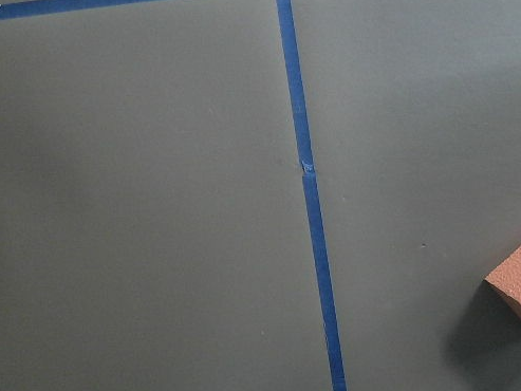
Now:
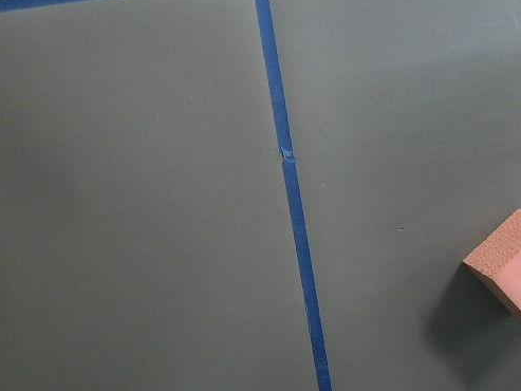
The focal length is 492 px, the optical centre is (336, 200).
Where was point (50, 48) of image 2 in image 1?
[66, 55]
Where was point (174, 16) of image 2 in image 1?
[194, 24]
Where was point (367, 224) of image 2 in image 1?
[388, 240]
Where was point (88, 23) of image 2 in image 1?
[105, 31]
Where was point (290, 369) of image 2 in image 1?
[306, 386]
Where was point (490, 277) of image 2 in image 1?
[516, 299]
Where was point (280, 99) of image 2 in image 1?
[301, 111]
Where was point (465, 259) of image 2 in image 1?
[487, 277]
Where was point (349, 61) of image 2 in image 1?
[373, 73]
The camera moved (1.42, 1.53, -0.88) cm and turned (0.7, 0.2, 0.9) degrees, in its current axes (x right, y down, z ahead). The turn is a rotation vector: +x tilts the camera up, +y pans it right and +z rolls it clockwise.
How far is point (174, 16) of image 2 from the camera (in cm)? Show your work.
In image 1: (194, 24)
Lens distortion: small
Corrected for the turn = (194, 24) rotated by (-0.7, -0.2, -0.9) degrees = (190, 33)
Parallax in y = 33 - 16 = 17 px
Pixels from centre = 33 - 200 = -167 px
Depth = (focal length * move down - pixels from centre * move ahead) / parallax = (492 * 1.53 - (-167) * (-0.88)) / 17 = (752.76 - 146.96) / 17 = 605.8 / 17 = 35.6 cm
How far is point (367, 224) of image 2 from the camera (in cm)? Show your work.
In image 1: (388, 240)
Lens distortion: small
Corrected for the turn = (388, 240) rotated by (-0.7, -0.2, -0.9) degrees = (387, 245)
Parallax in y = 245 - 224 = 21 px
Pixels from centre = 245 - 200 = 45 px
Depth = (focal length * move down - pixels from centre * move ahead) / parallax = (492 * 1.53 - 45 * (-0.88)) / 21 = (752.76 - (-39.6)) / 21 = 792.36 / 21 = 37.7 cm
